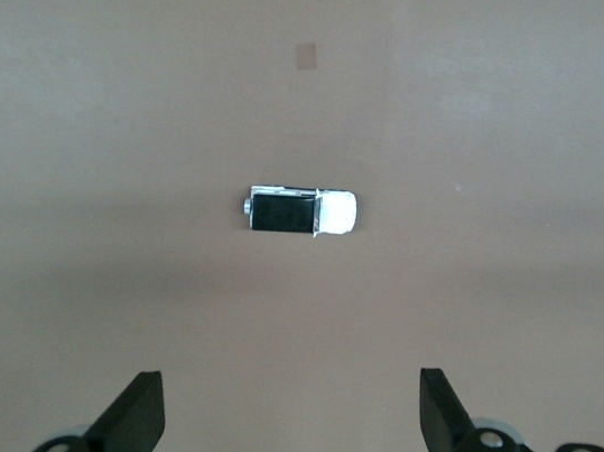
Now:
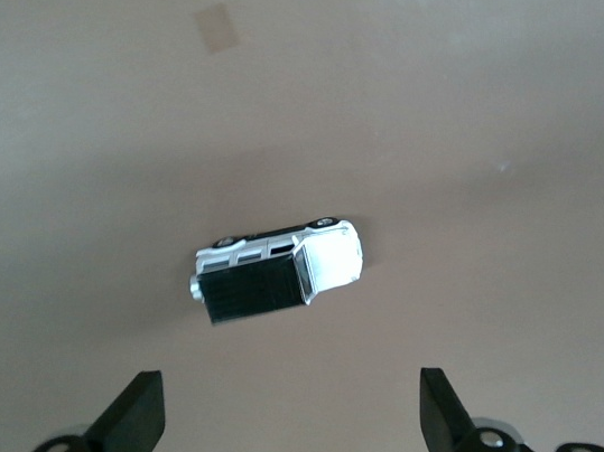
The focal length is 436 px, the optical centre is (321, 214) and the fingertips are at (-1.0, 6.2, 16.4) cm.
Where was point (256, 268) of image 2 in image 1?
[290, 200]
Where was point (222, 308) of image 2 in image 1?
[261, 220]
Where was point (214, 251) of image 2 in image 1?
[264, 187]
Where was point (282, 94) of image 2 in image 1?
[333, 104]
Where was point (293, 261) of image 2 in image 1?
[313, 202]
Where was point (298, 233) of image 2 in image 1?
[319, 191]
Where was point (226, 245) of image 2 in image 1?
[272, 186]
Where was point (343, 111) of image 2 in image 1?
[367, 124]
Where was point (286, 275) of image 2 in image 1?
[307, 211]
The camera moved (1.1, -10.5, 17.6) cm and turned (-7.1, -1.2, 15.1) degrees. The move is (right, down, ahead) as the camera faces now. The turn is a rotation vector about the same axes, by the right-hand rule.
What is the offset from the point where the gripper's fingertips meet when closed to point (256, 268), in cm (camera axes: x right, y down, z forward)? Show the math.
Match in image 1: (290, 200)
Lens distortion: small
Corrected for the turn = (290, 200) rotated by (7.1, 1.2, -15.1) degrees = (289, 154)
Shift in y = 154 - 268 = -114 px
Pixels from centre = 154 - 214 = -60 px
Depth = (focal length × move down - pixels from centre × move ahead) / shift = (436 × (-10.5) - (-60) × 17.6) / (-114) = (-4578 - (-1056)) / (-114) = -3522 / (-114) = 30.9 cm
Right of the camera = (x - centre x) × depth / focal length = (256 - 321) × 30.9 / 436 = -4.6 cm
Down from the camera = (y - centre y) × depth / focal length = (268 - 214) × 30.9 / 436 = 3.8 cm
From the fingertips = (right, down, depth) - fingertips = (-4.6, 3.8, 30.9) - (-1.0, 6.2, 16.4) = (-3.6, -2.4, 14.5) cm
Is that point where the fingertips would close? no
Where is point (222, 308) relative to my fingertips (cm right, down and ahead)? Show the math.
Match in image 1: (261, 220)
Lens distortion: small
Corrected for the turn = (261, 220) rotated by (7.1, 1.2, -15.1) degrees = (267, 181)
Shift in y = 181 - 308 = -127 px
Pixels from centre = 181 - 214 = -33 px
Depth = (focal length × move down - pixels from centre × move ahead) / shift = (436 × (-10.5) - (-33) × 17.6) / (-127) = (-4578 - (-580.8)) / (-127) = -3997.2 / (-127) = 31.5 cm
Right of the camera = (x - centre x) × depth / focal length = (222 - 321) × 31.5 / 436 = -7.2 cm
Down from the camera = (y - centre y) × depth / focal length = (308 - 214) × 31.5 / 436 = 6.8 cm
From the fingertips = (right, down, depth) - fingertips = (-7.2, 6.8, 31.5) - (-1.0, 6.2, 16.4) = (-6.2, 0.6, 15.1) cm
Is that point where the fingertips would close? no
